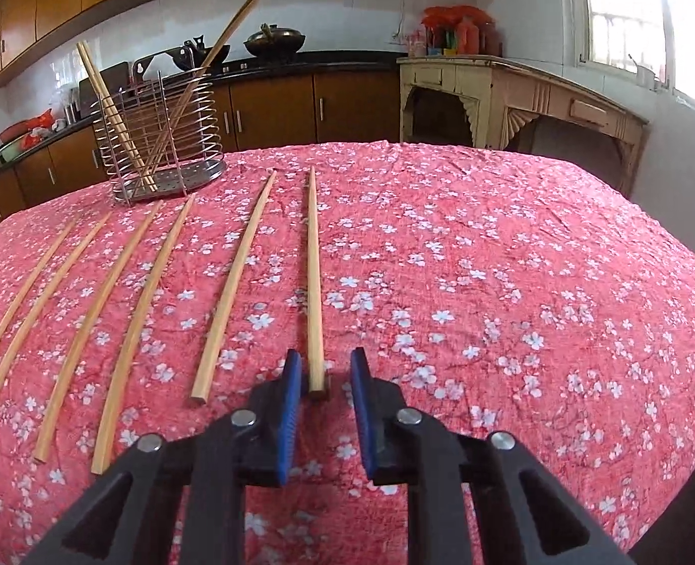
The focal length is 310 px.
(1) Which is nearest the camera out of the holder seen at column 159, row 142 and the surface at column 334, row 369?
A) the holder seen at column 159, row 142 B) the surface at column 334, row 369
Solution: B)
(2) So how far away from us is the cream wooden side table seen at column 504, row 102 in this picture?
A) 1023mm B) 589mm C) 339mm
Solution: B)
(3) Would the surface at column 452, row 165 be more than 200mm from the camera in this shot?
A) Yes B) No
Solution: A)
